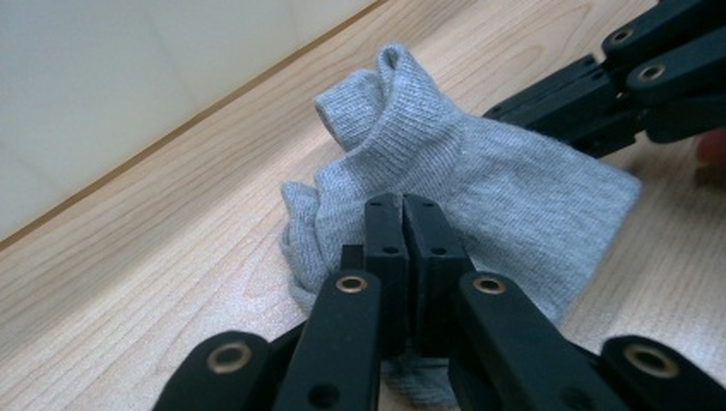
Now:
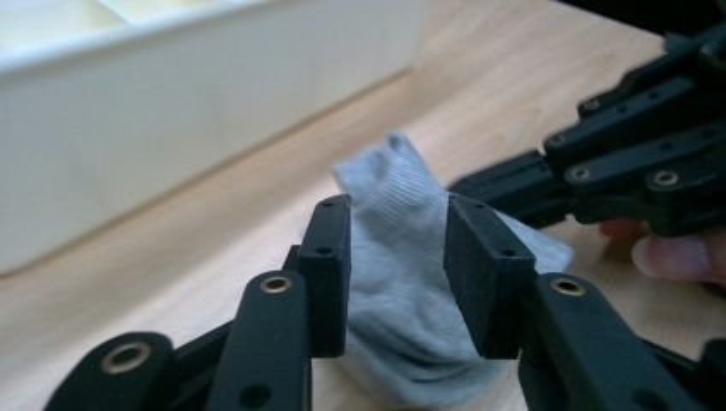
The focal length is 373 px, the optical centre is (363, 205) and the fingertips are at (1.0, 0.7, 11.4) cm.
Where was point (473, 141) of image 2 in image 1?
[502, 56]
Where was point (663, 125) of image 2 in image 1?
out of view
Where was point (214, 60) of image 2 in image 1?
out of view
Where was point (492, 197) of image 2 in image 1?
[529, 122]
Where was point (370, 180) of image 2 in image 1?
[367, 110]
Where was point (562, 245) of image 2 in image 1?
[627, 181]
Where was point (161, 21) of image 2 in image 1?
out of view
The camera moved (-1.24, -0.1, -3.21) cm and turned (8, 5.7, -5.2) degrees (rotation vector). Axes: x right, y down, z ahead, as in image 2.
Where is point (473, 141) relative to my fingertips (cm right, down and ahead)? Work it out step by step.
Match in image 1: (502, 56)
Lens distortion: small
Without the rotation = (502, 56) rotated by (-8, -5.7, 5.2) degrees = (466, 128)
Parallax in y = 128 - 141 = -13 px
Pixels from centre = 128 - 205 = -77 px
Depth = (focal length × move down - pixels from centre × move ahead) / parallax = (373 × (-0.1) - (-77) × (-3.21)) / (-13) = (-37.3 - 247.17) / (-13) = -284.47 / (-13) = 21.9 cm
Right of the camera = (x - centre x) × depth / focal length = (473 - 363) × 21.9 / 373 = 6.5 cm
Down from the camera = (y - centre y) × depth / focal length = (141 - 205) × 21.9 / 373 = -3.8 cm
From the fingertips = (right, down, depth) - fingertips = (6.5, -3.8, 21.9) - (1.0, 0.7, 11.4) = (5.5, -4.5, 10.5) cm
Would closing now pinch that exact spot? no
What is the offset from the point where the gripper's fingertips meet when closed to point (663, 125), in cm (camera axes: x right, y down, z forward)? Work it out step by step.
Match in image 1: out of view, so can't triangulate
Depth by eye ≈ 12.6 cm
Right of the camera ≈ 10.3 cm
Down from the camera ≈ -2.7 cm
From the fingertips = (right, down, depth) - fingertips = (10.3, -2.7, 12.6) - (1.0, 0.7, 11.4) = (9.3, -3.4, 1.2) cm
Would closing now pinch that exact spot? no
